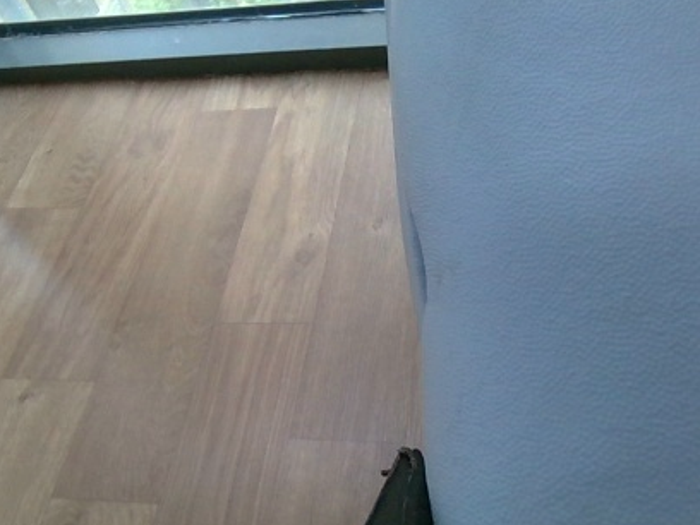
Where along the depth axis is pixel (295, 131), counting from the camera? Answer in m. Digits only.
0.894

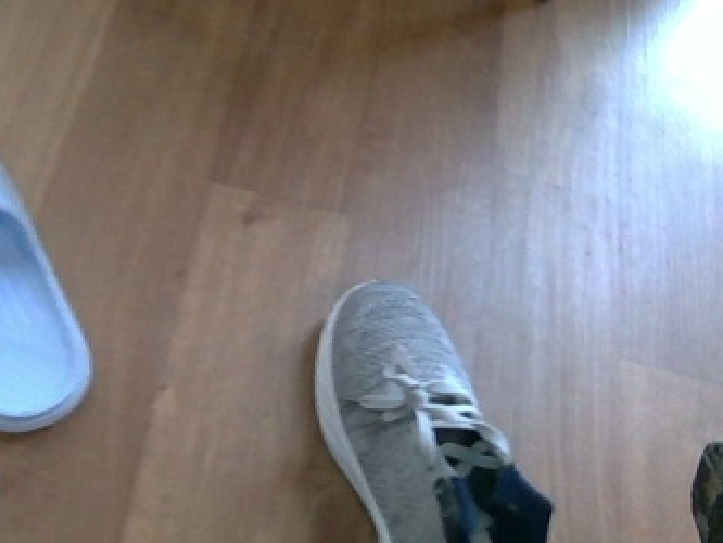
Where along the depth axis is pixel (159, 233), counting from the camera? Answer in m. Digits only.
0.596

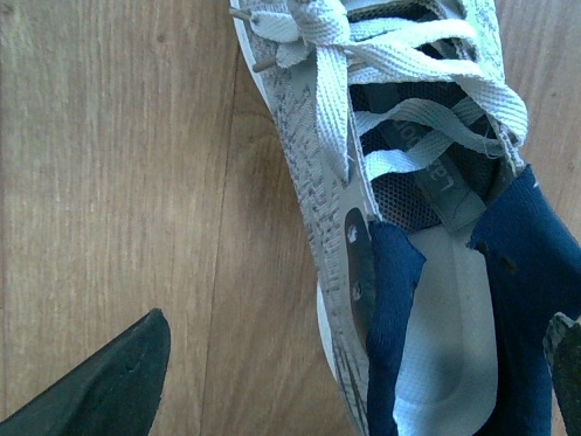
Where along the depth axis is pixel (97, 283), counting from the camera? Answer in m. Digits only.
0.234

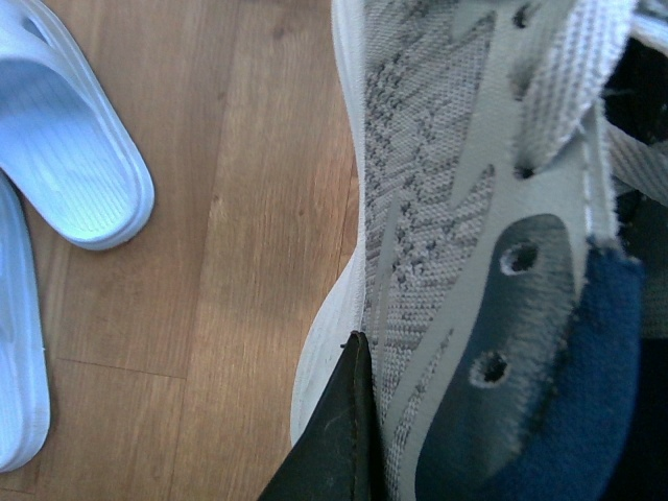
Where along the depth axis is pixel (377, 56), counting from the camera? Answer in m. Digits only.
0.089

